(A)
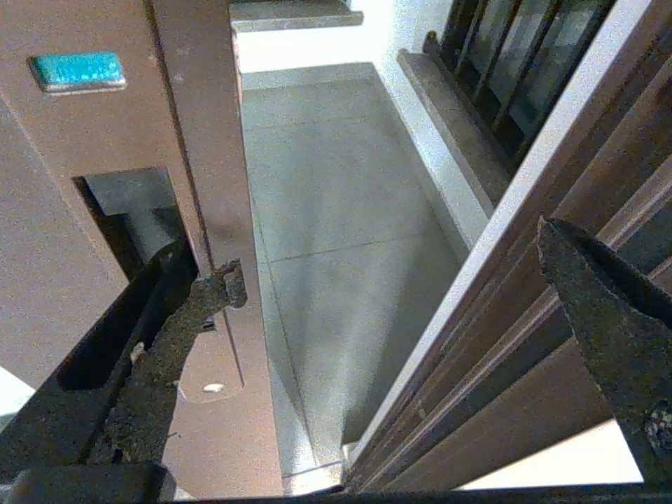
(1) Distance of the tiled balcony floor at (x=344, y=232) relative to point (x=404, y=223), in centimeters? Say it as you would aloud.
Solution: twenty-one centimetres
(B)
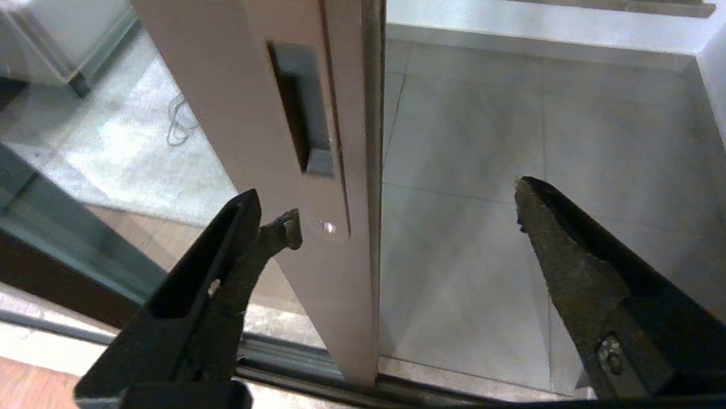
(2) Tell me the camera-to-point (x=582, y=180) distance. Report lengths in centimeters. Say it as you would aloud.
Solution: one hundred thirty-nine centimetres
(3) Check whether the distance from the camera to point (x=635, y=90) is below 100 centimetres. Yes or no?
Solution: no
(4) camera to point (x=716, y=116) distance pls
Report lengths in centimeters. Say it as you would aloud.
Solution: one hundred forty-nine centimetres
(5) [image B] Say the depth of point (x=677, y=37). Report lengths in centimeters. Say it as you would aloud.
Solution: one hundred sixty-one centimetres
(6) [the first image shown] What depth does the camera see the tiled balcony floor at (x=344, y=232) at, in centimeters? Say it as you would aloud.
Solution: one hundred forty-six centimetres
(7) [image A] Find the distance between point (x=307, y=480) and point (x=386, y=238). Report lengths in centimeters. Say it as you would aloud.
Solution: seventy-five centimetres
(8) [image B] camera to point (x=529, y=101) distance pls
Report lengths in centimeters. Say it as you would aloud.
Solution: one hundred fifty-five centimetres
